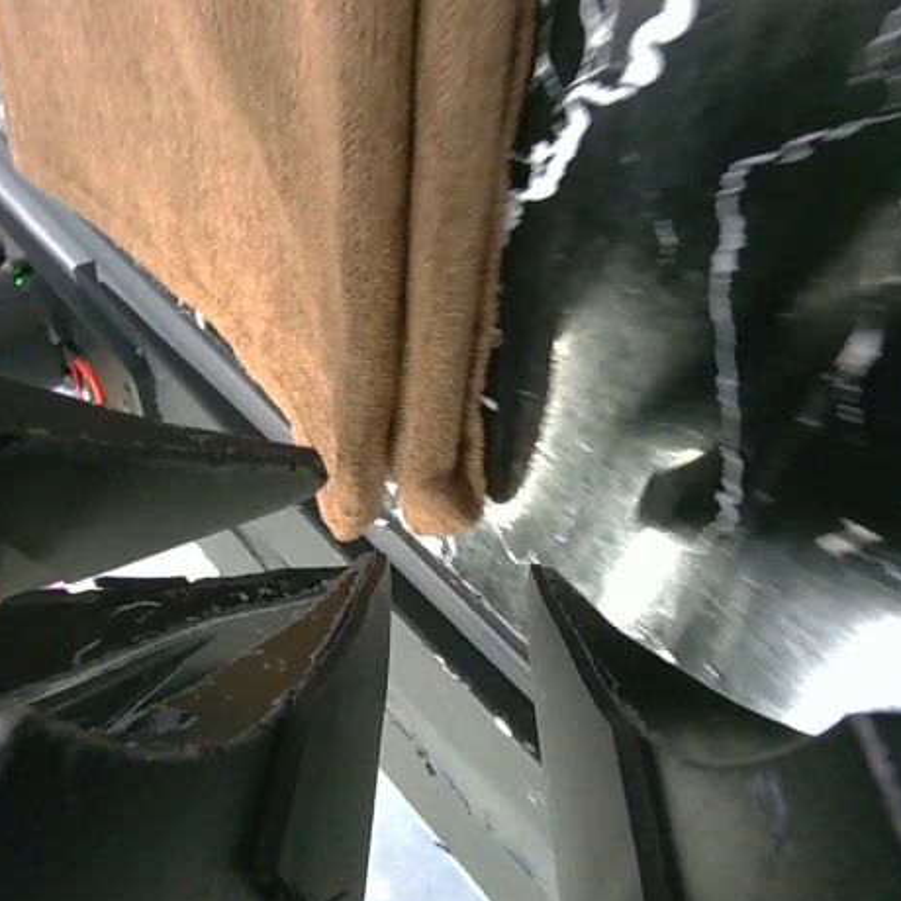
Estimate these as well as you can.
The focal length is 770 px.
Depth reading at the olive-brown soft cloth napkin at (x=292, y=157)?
17 centimeters.

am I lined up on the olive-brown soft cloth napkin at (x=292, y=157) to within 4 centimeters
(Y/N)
N.

